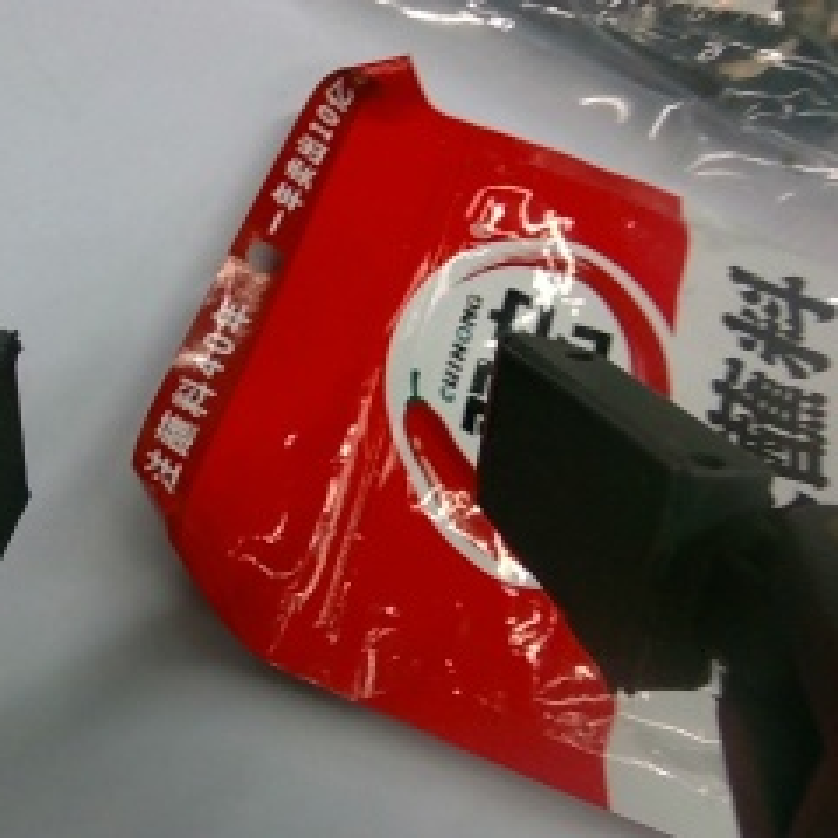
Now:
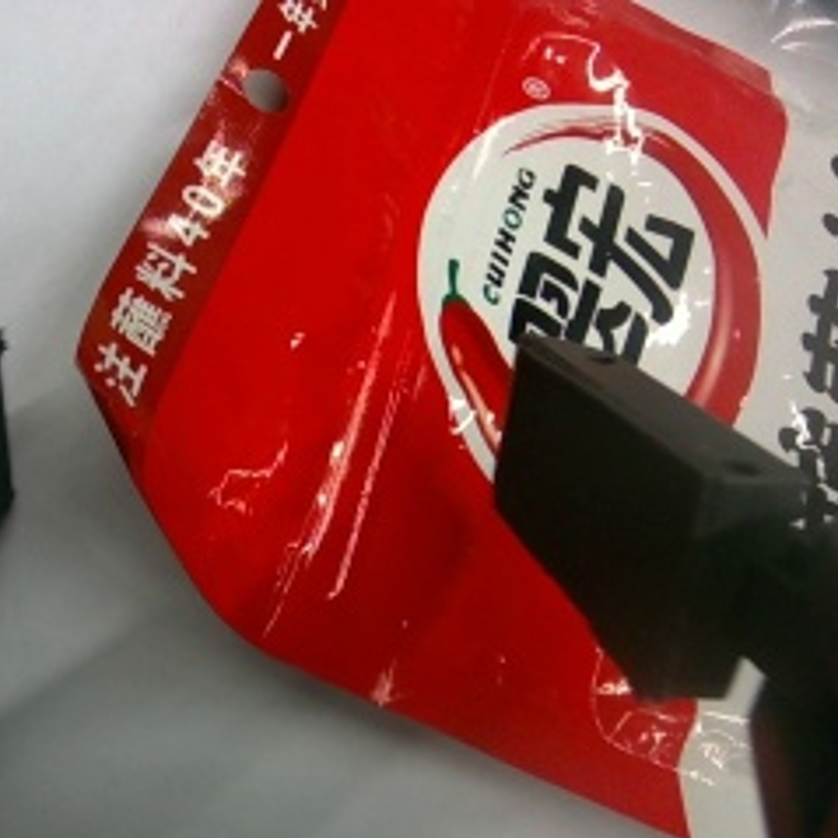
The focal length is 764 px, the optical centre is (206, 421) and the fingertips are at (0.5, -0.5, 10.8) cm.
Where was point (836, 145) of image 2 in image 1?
[733, 257]
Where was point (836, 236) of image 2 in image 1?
[734, 331]
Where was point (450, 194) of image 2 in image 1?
[412, 320]
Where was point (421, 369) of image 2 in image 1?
[388, 456]
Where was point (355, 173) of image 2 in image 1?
[336, 311]
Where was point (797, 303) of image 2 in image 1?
[702, 386]
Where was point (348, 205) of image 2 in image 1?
[330, 335]
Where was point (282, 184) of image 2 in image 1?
[279, 325]
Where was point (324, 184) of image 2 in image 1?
[311, 321]
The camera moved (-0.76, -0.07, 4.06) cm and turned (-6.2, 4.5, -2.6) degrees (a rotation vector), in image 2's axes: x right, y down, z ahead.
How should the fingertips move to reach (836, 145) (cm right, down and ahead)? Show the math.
Same point in image 1: (733, 257)
Lens distortion: small
Without the rotation = (733, 257) rotated by (6.2, -4.5, 2.6) degrees = (670, 201)
Shift in x = 670 − 836 = -166 px
Pixels from centre = 670 − 206 = 464 px
Depth = (focal length × move right − pixels from centre × move ahead) ÷ shift = (764 × (-0.76) − 464 × 4.06) ÷ (-166) = (-580.64 − 1883.84) ÷ (-166) = -2464.48 ÷ (-166) = 14.8 cm
Right of the camera = (x − centre x) × depth ÷ focal length = (836 − 206) × 14.8 ÷ 764 = 12.2 cm
Down from the camera = (y − centre y) × depth ÷ focal length = (145 − 421) × 14.8 ÷ 764 = -5.3 cm
Offset = (right, down, depth) − fingertips = (12.2, -5.3, 14.8) − (0.5, -0.5, 10.8) = (11.7, -4.8, 4.0) cm
If I closed now, would that point be between the fingertips? no
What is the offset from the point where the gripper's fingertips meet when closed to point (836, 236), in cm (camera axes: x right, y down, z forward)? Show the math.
Same point in image 1: (734, 331)
Lens distortion: small
Without the rotation = (734, 331) rotated by (6.2, -4.5, 2.6) degrees = (663, 275)
Shift in x = 663 − 836 = -173 px
Pixels from centre = 663 − 206 = 457 px
Depth = (focal length × move right − pixels from centre × move ahead) ÷ shift = (764 × (-0.76) − 457 × 4.06) ÷ (-173) = (-580.64 − 1855.42) ÷ (-173) = -2436.06 ÷ (-173) = 14.1 cm
Right of the camera ≈ 11.8 cm
Down from the camera ≈ -3.5 cm
Offset = (right, down, depth) − fingertips = (11.8, -3.5, 14.1) − (0.5, -0.5, 10.8) = (11.3, -3.0, 3.3) cm
If I closed now, would that point be between the fingertips? no
